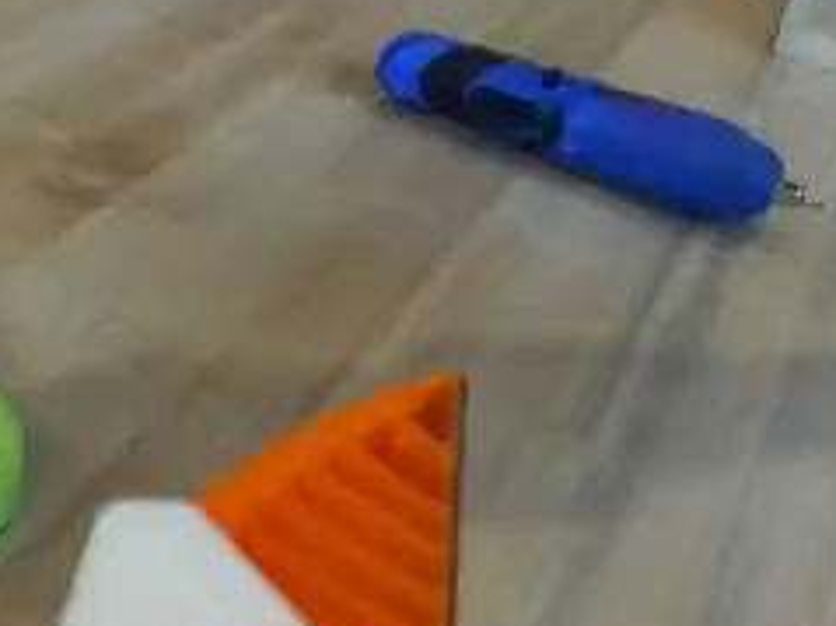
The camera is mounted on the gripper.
Question: Let me know the depth of the blue screwdriver at (627, 141). A rough figure will do. Say it as you would aloud.
Answer: Fifty-nine centimetres.

Question: Can you estimate how wide the blue screwdriver at (627, 141) actually is? A rough figure will do. Say it as you would aloud.
Answer: Four centimetres.

Question: Okay, and how long is the blue screwdriver at (627, 141)? A rough figure will do. Say it as you would aloud.
Answer: Twenty-two centimetres.

